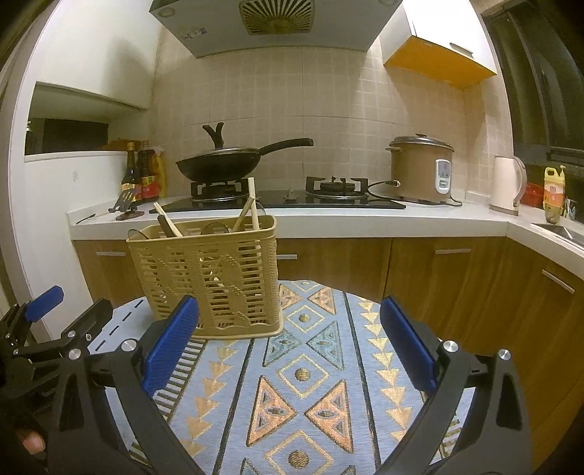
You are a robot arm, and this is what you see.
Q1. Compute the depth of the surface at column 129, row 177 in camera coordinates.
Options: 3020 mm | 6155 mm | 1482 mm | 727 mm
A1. 727 mm

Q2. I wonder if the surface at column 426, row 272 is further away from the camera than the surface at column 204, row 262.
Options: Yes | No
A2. Yes

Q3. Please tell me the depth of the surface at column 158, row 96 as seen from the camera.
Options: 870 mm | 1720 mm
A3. 870 mm

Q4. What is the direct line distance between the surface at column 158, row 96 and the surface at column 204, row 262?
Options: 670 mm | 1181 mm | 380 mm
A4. 1181 mm

